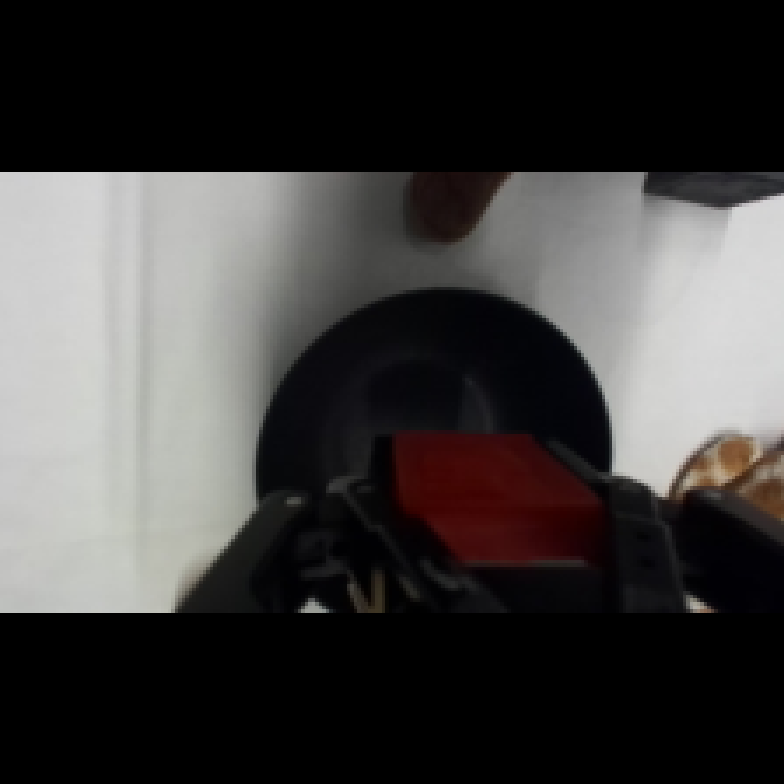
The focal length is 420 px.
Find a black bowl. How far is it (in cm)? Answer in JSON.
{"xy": [428, 362], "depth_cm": 24.3}
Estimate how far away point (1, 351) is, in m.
0.223
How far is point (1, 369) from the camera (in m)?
0.224
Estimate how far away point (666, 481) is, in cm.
28.6
